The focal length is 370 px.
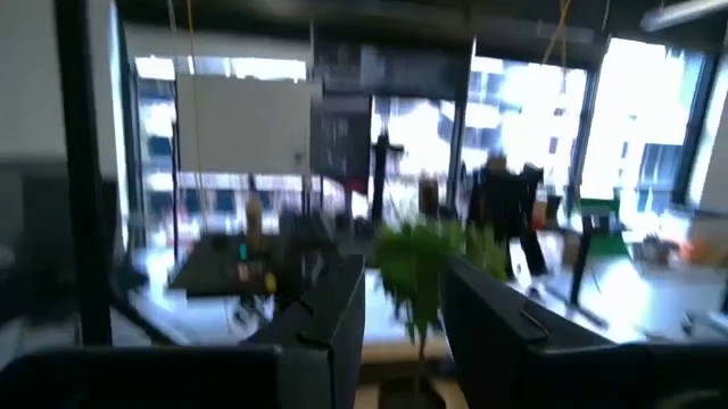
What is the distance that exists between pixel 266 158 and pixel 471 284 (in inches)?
124.56

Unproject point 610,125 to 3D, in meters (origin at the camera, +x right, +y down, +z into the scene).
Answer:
(2.317, -0.771, 3.532)

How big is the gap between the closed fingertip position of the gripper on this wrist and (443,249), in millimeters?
405

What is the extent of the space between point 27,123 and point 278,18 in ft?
6.119

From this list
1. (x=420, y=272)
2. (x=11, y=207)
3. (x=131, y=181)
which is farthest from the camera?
(x=131, y=181)

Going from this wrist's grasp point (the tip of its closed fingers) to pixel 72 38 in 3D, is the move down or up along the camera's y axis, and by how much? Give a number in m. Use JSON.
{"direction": "up", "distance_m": 0.277}

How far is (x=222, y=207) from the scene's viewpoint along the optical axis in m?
3.089

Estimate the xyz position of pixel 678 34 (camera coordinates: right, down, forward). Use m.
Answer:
(2.835, -1.573, 3.362)

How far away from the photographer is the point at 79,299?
0.653 meters

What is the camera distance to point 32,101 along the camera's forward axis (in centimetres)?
217.4

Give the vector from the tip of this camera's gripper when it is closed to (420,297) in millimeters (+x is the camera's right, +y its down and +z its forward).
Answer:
(57, 107, 392)

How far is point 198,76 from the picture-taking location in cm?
287.2

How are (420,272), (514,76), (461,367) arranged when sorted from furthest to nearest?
(514,76)
(420,272)
(461,367)

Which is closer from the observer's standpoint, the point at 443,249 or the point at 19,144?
the point at 443,249

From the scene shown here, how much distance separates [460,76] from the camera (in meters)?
3.427

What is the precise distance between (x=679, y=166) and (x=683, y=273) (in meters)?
1.055

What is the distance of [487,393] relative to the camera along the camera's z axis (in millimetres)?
73

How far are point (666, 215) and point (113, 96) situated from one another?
17.220 feet

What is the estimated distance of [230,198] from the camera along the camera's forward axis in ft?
10.107

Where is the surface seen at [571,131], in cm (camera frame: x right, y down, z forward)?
(196.2, -72.4, 357.6)

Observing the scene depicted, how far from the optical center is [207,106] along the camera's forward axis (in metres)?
2.916

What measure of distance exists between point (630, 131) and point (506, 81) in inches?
52.23

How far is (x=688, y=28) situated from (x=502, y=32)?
5.616ft

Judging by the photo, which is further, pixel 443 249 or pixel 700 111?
pixel 700 111

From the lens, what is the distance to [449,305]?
0.307 feet

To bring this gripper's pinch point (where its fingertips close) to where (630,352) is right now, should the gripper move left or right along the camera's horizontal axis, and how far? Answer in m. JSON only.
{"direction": "right", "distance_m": 0.017}

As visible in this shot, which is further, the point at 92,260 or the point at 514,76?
the point at 514,76
